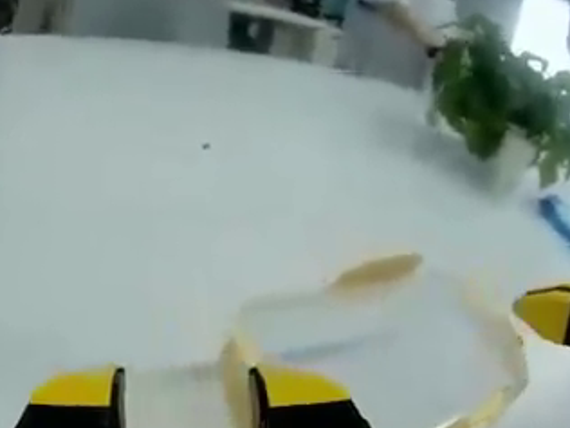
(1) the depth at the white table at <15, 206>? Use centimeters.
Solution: Approx. 26.0 cm.
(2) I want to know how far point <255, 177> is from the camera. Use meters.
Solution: Approx. 0.418 m.
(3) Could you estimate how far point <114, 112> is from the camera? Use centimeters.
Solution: Approx. 45.4 cm.
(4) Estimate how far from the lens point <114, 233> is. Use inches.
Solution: Approx. 10.9 in.
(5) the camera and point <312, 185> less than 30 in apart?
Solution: Yes.
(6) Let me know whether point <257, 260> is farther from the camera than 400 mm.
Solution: No.
